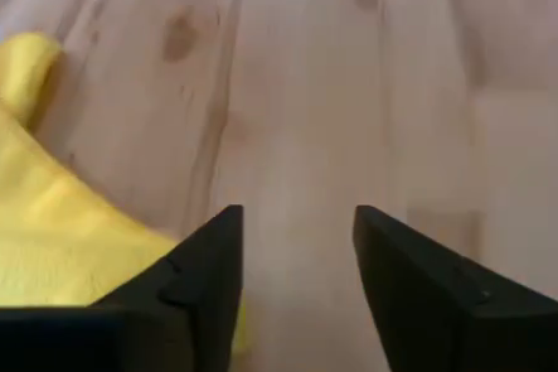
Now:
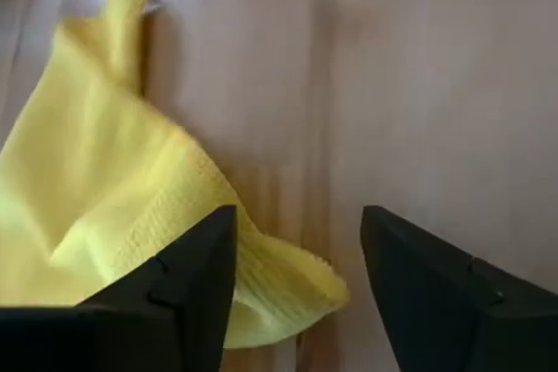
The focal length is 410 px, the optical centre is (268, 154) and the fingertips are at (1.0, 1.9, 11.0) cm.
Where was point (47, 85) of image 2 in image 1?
out of view
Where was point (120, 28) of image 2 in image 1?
[25, 67]
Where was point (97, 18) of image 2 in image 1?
out of view
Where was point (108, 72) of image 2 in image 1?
out of view
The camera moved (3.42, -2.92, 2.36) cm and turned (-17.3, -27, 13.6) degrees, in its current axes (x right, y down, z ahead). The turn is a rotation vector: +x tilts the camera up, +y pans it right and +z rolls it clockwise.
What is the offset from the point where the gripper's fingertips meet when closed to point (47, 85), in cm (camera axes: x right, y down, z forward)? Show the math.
Match in image 1: out of view, so can't triangulate
Estimated depth ≈ 21.7 cm
Right of the camera ≈ -11.9 cm
Down from the camera ≈ -3.7 cm
From the fingertips = (right, down, depth) − fingertips = (-11.9, -3.7, 21.7) − (1.0, 1.9, 11.0) = (-12.9, -5.6, 10.7) cm
Would the fingertips close on that exact spot? no
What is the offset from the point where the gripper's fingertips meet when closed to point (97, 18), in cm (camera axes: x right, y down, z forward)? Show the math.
Match in image 1: out of view, so can't triangulate
Estimated depth ≈ 22.5 cm
Right of the camera ≈ -9.5 cm
Down from the camera ≈ -7.6 cm
From the fingertips = (right, down, depth) − fingertips = (-9.5, -7.6, 22.5) − (1.0, 1.9, 11.0) = (-10.5, -9.5, 11.5) cm
Would the fingertips close on that exact spot? no
